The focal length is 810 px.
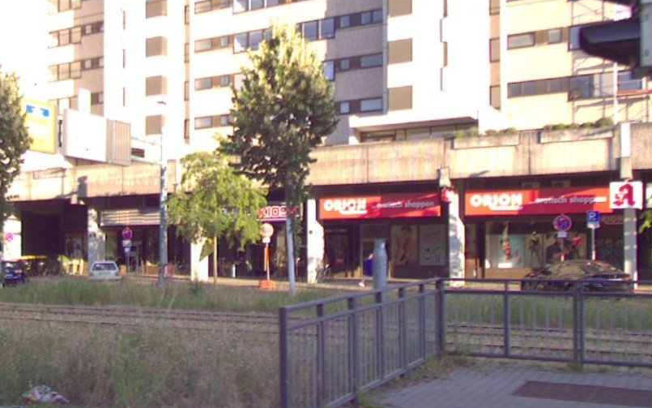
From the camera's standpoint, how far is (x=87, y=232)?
54595 millimetres

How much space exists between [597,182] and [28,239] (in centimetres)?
4162

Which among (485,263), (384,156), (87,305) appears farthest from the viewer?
(485,263)

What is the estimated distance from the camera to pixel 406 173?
3844cm

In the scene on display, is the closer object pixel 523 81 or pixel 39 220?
pixel 523 81

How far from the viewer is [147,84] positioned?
57311 mm

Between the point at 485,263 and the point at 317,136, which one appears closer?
the point at 317,136

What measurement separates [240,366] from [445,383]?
223 cm

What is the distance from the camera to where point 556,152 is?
36017mm

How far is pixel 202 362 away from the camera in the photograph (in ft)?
25.6

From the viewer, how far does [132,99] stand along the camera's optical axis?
57781 mm

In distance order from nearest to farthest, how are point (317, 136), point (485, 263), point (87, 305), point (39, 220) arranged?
point (87, 305) < point (317, 136) < point (485, 263) < point (39, 220)

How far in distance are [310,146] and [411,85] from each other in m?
30.1

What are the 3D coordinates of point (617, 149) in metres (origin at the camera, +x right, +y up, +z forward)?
(11.48, 2.07, 35.11)

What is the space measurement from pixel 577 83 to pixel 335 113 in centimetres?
3299

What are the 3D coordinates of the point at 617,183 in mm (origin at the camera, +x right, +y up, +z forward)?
(11361, 722, 34706)

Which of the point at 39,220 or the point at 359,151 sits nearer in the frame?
the point at 359,151

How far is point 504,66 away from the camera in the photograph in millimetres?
50196

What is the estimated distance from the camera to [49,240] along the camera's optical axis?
210ft

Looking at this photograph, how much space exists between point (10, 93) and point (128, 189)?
20.7 metres

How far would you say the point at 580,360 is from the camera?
36.2 feet

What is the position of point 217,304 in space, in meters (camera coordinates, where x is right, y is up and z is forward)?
(-2.53, -2.28, 18.64)

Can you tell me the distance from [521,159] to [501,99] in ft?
61.1
